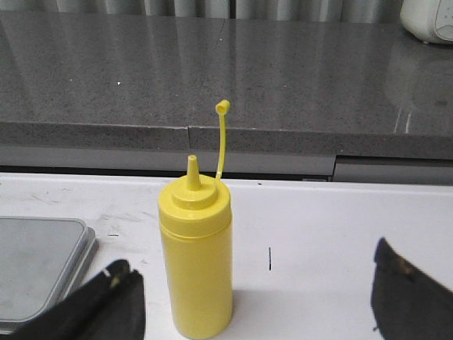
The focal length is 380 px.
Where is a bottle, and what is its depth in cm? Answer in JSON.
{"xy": [193, 202], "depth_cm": 30.0}
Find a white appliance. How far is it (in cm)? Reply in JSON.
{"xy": [436, 21], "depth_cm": 82.0}
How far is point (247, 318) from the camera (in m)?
0.410
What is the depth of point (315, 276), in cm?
46.0
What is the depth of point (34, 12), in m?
1.033
